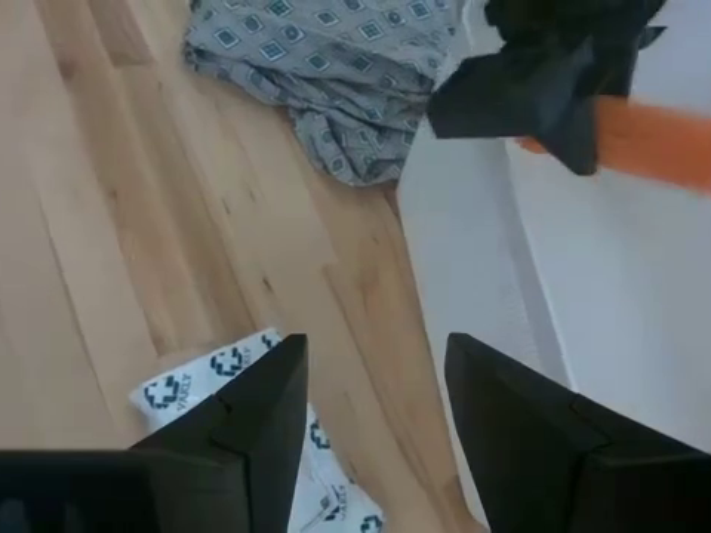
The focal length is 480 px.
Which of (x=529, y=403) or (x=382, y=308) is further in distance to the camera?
(x=382, y=308)

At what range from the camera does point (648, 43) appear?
0.387 m

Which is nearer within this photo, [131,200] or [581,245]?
[131,200]

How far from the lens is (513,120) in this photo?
18.9 centimetres

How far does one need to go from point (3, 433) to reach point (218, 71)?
1.136 ft

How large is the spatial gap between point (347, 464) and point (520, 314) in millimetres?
201

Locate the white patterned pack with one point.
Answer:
(212, 388)

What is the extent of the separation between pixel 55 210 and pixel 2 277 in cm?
6.3

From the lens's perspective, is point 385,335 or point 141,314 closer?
point 141,314

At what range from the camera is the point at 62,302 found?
13.55 inches

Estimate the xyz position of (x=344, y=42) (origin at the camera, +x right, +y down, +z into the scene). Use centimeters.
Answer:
(-1.0, -19.8, 42.4)

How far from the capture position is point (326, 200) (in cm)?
46.5

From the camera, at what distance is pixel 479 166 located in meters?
0.303

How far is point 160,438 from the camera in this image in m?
0.061

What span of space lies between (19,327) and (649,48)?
0.523 m

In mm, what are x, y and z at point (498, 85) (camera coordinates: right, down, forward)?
(57, -73, 195)

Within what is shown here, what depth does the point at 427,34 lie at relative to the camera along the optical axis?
1.518 ft

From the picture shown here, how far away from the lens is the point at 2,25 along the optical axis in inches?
15.50
